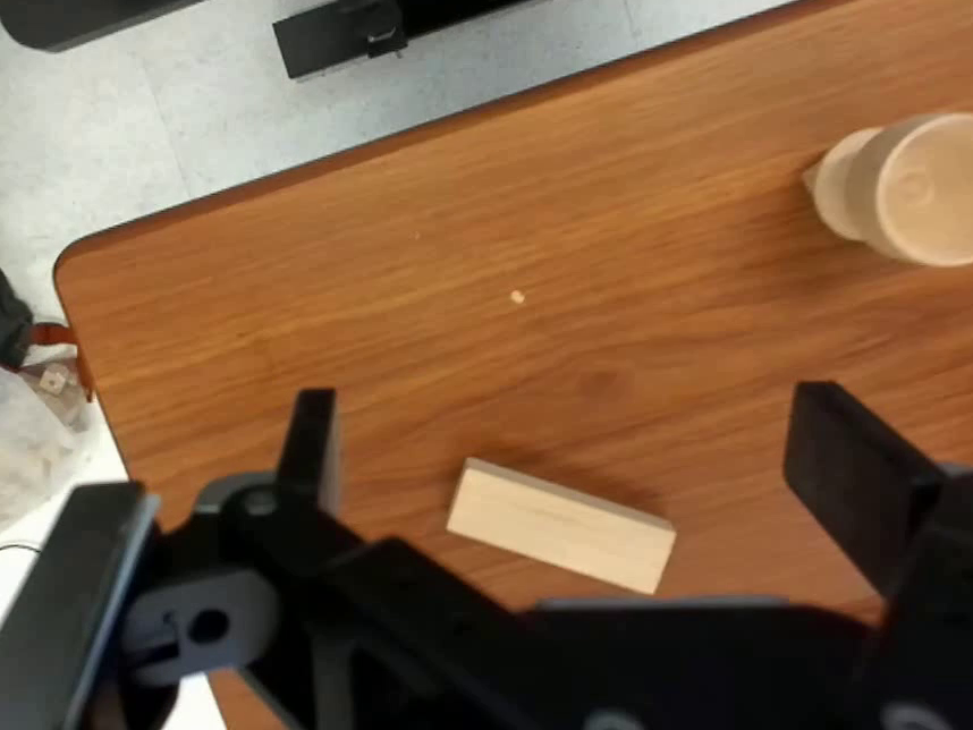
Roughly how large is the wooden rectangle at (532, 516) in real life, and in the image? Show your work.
Physical span: about 9.2 cm
Edges: (456, 492), (667, 560)
Span in pixels = sqrt((667 - 456)^2 + (560 - 492)^2) = 222 px
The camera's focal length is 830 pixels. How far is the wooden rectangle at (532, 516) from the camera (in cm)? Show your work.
Distance = focal length * physical span / span in pixels = 830 * 9.2 / 222 = 34.4 cm
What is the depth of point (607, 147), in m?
0.333
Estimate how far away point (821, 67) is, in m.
0.321
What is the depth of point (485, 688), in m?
0.073
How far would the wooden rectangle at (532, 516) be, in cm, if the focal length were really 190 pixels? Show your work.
Distance = focal length * physical span / span in pixels = 190 * 9.2 / 222 = 7.9 cm
